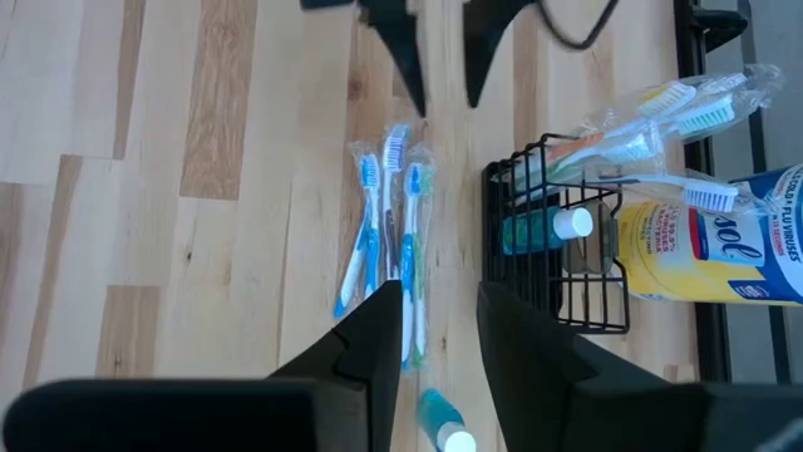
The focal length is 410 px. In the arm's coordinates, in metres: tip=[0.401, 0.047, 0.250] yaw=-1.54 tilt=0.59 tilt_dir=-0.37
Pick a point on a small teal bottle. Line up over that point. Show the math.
Small teal bottle: pixel (536, 230)
Going straight down, the gripper lands at: (337, 299)
Gap right in the image ≈ 0.157 m
Gap up in the image ≈ 0.057 m
Image right, in the arm's axes = (cos(yaw), sin(yaw)) = (cos(-1.54), sin(-1.54)) = (0.031, -1.000)
Image up, in the arm's axes = (-sin(yaw), cos(yaw)) = (1.000, 0.031)
Move = gap right × image right + gap up × image up = 0.157 × (0.031, -1.000) + 0.057 × (1.000, 0.031) = (0.062, -0.155) m
Target = tip + move = (0.401, 0.047) + (0.062, -0.155) = (0.463, -0.108) m
Distance to move = √(0.062² + (-0.155)²) = 0.167 m
Lined up before the move (within 0.02 m)? 0.167 ≥ 0.02, so no
